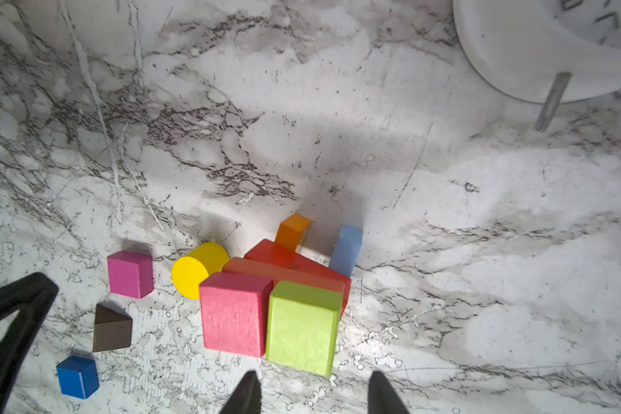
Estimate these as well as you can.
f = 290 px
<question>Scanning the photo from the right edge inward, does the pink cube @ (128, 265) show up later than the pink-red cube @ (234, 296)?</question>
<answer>yes</answer>
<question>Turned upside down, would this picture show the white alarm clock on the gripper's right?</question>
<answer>no</answer>
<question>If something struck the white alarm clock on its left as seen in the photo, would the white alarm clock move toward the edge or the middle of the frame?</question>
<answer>the edge</answer>
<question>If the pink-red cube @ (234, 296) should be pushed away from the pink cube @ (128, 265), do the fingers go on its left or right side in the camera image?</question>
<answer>left</answer>
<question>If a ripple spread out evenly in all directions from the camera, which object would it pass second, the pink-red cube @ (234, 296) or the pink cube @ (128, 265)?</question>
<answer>the pink cube</answer>
